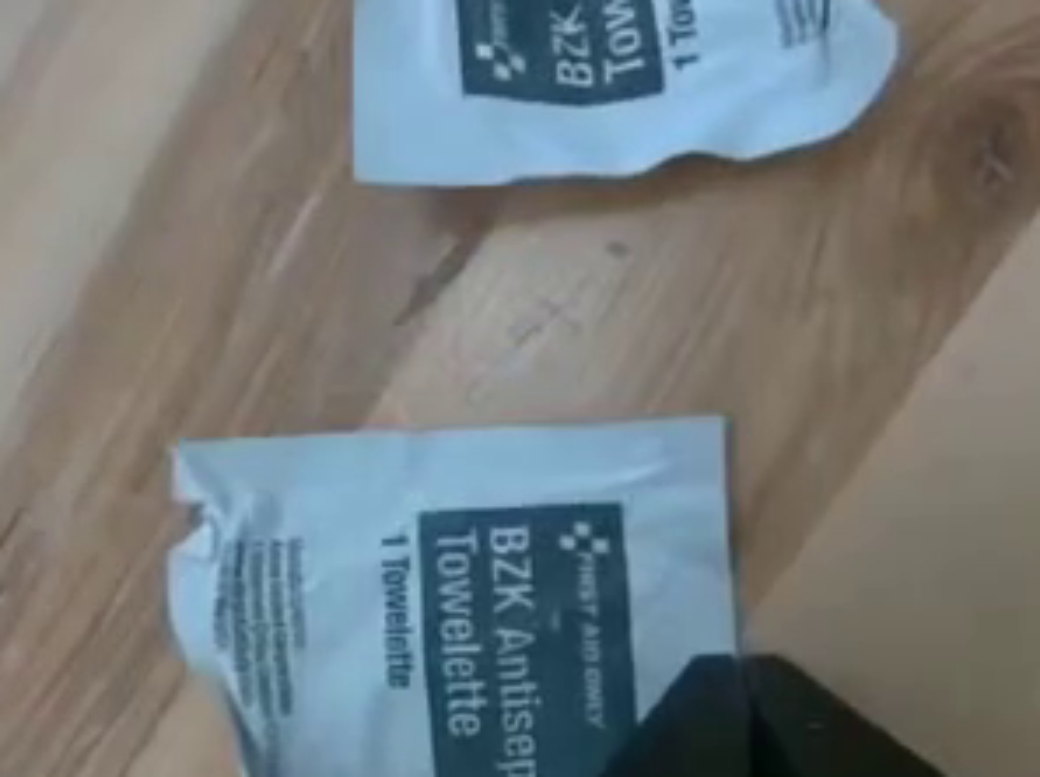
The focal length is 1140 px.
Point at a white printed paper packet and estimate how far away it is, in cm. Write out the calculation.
Position in the image: (614, 22)
Endpoints: (355, 31), (894, 31)
Size in the image = 894 - 355 = 539 px
Actual size ≈ 5.2 cm
Depth = focal length · actual size / size in the image = 1140 · 5.2 / 539 = 11.0 cm
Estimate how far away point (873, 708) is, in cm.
10.9
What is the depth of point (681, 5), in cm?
10.7
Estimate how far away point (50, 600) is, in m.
0.120
